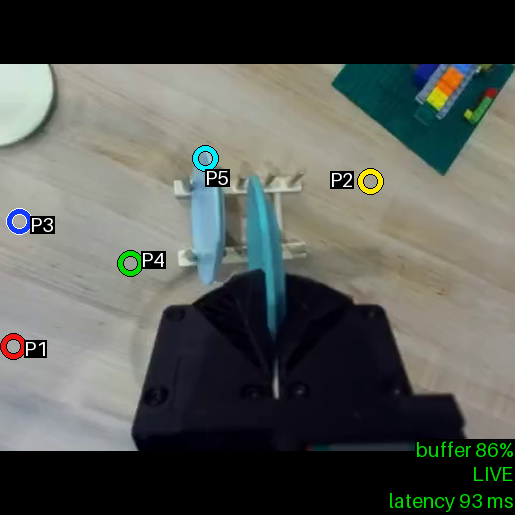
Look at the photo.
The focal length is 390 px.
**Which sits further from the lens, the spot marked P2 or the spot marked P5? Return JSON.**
{"answer": "spot marked P2"}

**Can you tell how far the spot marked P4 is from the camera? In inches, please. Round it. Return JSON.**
{"answer_in": 15}

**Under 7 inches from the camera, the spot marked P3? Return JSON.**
{"answer": false}

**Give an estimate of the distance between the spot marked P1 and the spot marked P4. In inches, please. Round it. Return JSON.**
{"answer_in": 5}

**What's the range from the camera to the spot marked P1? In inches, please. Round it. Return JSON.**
{"answer_in": 15}

